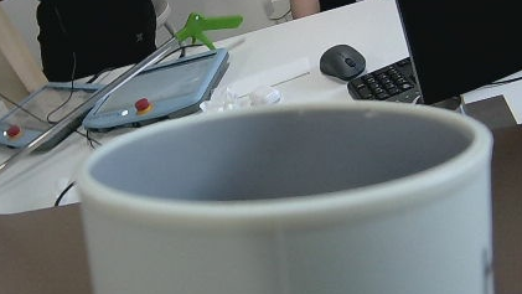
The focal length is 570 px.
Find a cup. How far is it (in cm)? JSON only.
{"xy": [280, 242], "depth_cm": 10.1}
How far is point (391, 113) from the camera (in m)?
0.157
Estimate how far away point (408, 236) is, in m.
0.106
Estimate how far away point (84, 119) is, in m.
1.241
